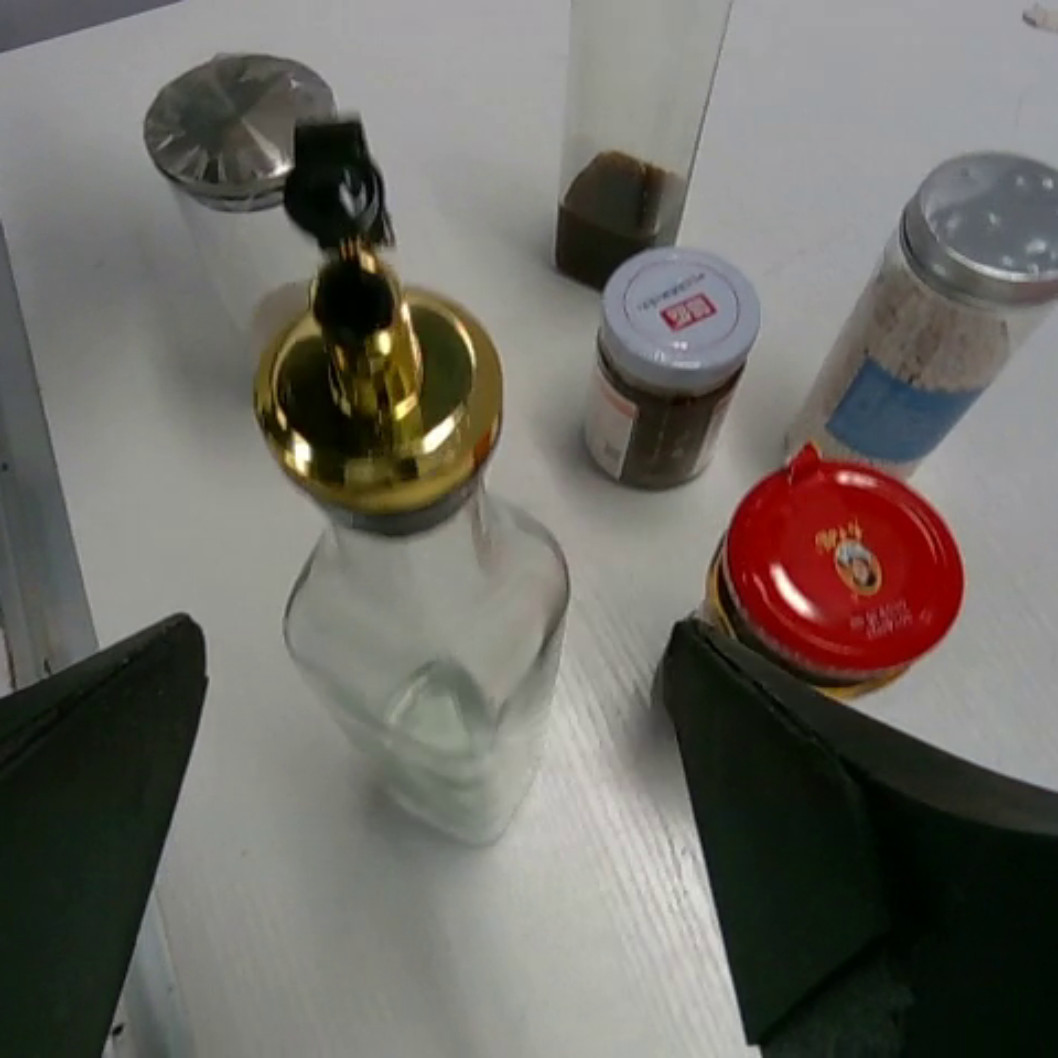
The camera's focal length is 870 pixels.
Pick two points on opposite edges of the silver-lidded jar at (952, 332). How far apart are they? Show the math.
True size ≈ 5.4 cm
Edge pixels: (871, 278), (1001, 365)
Apparent size = √((1001 − 871)² + (365 − 278)²) = 156 px
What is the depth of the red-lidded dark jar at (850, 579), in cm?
22.9
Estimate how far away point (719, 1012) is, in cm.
31.0
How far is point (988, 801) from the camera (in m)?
0.073
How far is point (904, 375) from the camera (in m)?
0.317
